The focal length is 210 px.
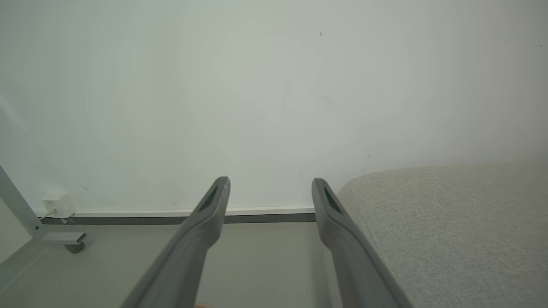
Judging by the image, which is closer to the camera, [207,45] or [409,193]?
[409,193]

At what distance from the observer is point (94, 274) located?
2.138 feet

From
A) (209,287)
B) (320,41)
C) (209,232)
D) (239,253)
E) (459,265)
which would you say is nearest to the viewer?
(209,232)

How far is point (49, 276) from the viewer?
65.2 centimetres

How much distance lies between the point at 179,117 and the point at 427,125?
2.350ft

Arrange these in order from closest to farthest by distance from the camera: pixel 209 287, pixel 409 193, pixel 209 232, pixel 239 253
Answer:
pixel 209 232
pixel 409 193
pixel 209 287
pixel 239 253

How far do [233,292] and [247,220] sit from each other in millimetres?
269

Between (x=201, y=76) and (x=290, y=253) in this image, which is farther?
(x=290, y=253)

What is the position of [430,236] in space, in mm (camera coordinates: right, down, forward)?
(191, 81, 249)

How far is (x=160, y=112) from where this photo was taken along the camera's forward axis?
61.6cm

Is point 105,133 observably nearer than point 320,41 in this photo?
No

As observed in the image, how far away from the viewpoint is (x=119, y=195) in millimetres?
781

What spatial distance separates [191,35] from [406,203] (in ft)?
1.96

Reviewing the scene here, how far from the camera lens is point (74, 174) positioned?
0.75 m

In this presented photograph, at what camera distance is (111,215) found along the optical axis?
81.7 centimetres

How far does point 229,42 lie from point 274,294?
0.67m

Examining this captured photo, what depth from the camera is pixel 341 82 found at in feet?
1.78

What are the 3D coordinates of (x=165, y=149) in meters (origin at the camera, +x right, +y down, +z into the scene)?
(-0.350, -0.067, 0.674)

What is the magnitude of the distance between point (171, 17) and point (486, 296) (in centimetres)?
73.8

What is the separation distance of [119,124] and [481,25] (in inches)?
39.60

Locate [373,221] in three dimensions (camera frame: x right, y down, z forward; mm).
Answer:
(149, 76, 307)

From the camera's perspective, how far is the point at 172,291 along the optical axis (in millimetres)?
57

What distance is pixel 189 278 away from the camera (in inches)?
2.60
